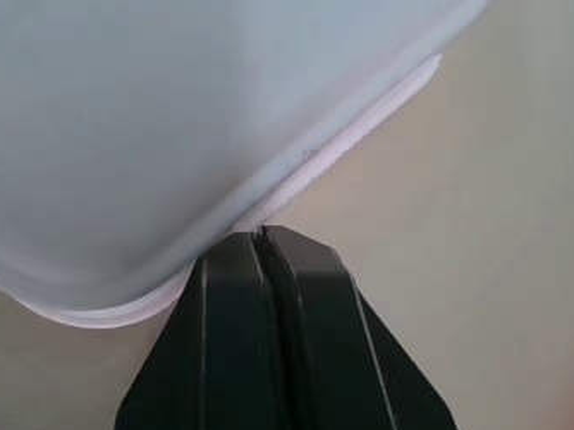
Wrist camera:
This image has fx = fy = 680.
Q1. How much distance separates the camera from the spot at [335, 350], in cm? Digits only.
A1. 7

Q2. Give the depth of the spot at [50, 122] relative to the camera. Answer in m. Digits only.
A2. 0.09

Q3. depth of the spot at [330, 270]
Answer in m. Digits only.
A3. 0.07

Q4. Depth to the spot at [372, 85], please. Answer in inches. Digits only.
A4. 4

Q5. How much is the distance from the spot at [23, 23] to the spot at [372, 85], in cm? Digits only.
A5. 5

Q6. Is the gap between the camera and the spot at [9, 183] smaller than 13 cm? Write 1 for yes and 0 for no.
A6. 1

